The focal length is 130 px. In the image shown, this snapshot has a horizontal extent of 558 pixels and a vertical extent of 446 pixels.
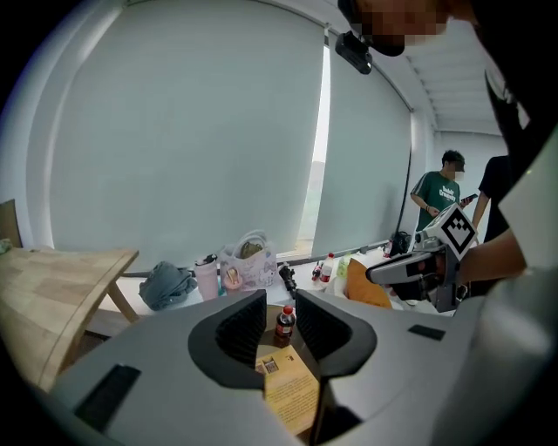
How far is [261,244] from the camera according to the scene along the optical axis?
0.792m

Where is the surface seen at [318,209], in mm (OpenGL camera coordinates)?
(255, 95, -835)

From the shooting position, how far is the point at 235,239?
2.372ft

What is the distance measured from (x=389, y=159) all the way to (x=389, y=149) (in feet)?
0.371

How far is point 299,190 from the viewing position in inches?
31.89

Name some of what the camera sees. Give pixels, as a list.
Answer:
- person (438, 194)

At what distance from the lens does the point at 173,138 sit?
0.444 metres

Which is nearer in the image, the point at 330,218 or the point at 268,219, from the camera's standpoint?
the point at 268,219

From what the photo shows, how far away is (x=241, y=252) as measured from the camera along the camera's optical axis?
750 mm

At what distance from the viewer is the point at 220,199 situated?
0.625 metres

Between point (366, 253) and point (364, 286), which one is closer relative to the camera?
point (364, 286)

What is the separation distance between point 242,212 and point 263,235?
19.8 centimetres

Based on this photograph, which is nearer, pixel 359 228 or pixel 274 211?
pixel 274 211

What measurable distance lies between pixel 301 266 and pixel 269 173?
69.8cm

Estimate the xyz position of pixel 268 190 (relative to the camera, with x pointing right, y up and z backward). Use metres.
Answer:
(-0.064, 0.190, -0.722)

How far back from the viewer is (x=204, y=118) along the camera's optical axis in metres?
0.473

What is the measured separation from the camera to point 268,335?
396mm

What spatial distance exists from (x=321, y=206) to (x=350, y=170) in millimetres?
379
